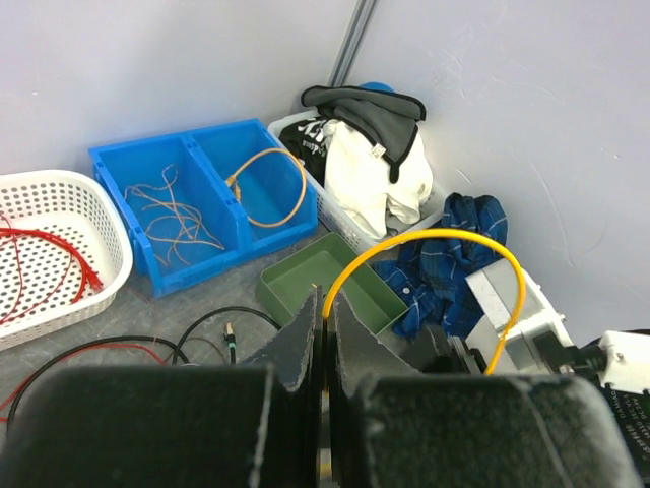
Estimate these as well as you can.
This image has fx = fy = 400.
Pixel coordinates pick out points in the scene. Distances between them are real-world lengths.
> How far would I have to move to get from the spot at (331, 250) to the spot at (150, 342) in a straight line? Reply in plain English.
Just about 35.1 centimeters.
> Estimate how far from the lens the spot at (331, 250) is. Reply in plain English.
76.8 centimeters from the camera.
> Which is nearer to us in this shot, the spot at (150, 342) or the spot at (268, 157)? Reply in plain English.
The spot at (150, 342) is in front.
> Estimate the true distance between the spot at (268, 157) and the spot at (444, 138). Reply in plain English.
My estimate is 35.2 centimeters.
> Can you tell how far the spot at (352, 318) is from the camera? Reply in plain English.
Depth: 10.8 centimeters.
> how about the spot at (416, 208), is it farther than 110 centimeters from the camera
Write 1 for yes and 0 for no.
0
